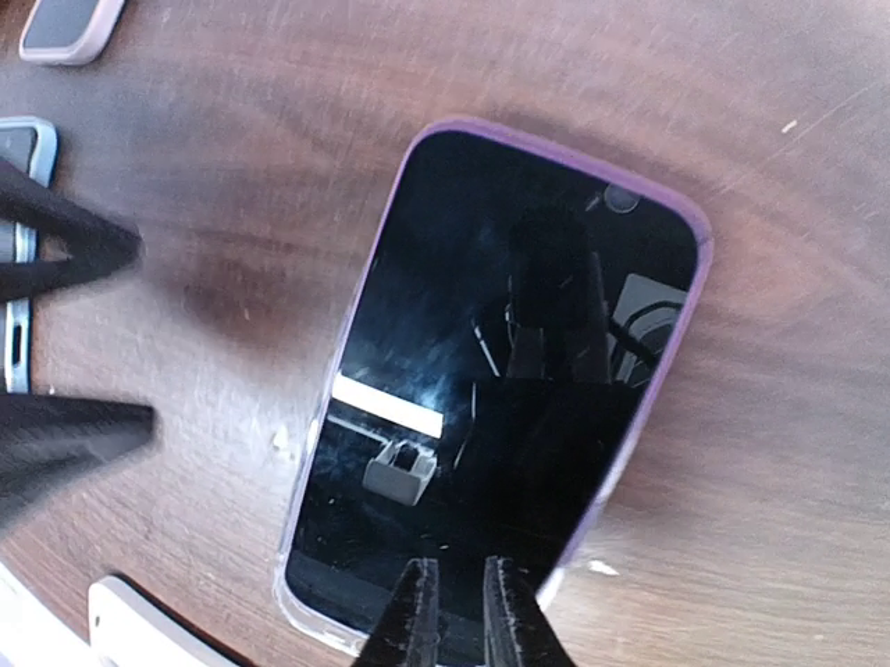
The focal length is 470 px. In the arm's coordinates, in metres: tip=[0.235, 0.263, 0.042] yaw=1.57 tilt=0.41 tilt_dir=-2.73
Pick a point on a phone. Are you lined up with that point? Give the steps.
Phone: pixel (536, 274)
Where the gripper would land: (473, 537)
Gap right in the picture ≈ 0.015 m
Gap up in the picture ≈ 0.066 m
Picture right, in the arm's axes = (cos(yaw), sin(yaw)) = (cos(1.57), sin(1.57)) = (0.001, 1.000)
Picture up, in the arm's axes = (-sin(yaw), cos(yaw)) = (-1.000, 0.001)
Move = gap right × picture right + gap up × picture up = 0.015 × (0.001, 1.000) + 0.066 × (-1.000, 0.001) = (-0.066, 0.015) m
Goal = tip + move = (0.235, 0.263) + (-0.066, 0.015) = (0.169, 0.278) m
Distance to move = √((-0.066)² + 0.015²) = 0.068 m
Lined up (within 0.02 m)? 0.068 ≥ 0.02, so no
